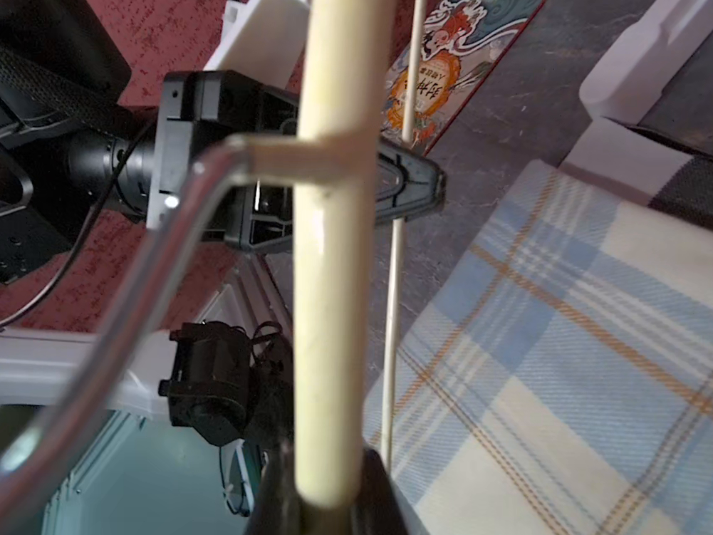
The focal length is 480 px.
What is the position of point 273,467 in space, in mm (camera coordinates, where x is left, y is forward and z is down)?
(16, 93, 34)

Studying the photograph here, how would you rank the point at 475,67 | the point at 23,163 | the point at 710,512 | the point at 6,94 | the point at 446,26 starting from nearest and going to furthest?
the point at 6,94
the point at 23,163
the point at 710,512
the point at 475,67
the point at 446,26

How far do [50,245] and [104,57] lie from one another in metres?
0.101

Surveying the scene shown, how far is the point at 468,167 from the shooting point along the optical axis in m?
0.504

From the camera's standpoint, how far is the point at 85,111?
210mm

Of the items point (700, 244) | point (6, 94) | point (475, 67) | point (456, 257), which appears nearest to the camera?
point (6, 94)

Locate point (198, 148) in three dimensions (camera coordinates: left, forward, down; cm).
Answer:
(6.4, 18.6, -4.5)

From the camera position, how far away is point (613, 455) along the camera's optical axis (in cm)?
30.2

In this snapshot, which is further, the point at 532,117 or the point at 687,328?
the point at 532,117

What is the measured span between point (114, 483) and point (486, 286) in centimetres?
64.7

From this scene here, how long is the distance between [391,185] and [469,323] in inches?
9.31

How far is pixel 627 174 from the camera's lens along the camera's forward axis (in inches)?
14.68

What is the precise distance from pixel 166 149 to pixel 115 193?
6.6 cm

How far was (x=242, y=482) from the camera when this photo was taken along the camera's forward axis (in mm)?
532

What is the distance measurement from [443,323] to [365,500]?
33.6cm

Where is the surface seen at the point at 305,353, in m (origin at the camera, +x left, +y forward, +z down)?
(0.008, 0.076, 0.012)

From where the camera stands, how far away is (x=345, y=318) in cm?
7.2

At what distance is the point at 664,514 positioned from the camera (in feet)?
0.912

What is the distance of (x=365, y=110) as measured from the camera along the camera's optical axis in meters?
0.064

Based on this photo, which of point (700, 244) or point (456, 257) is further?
point (456, 257)

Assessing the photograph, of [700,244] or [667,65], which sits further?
[667,65]

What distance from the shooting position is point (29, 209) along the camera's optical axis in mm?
231

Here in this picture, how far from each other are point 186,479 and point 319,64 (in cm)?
65.1
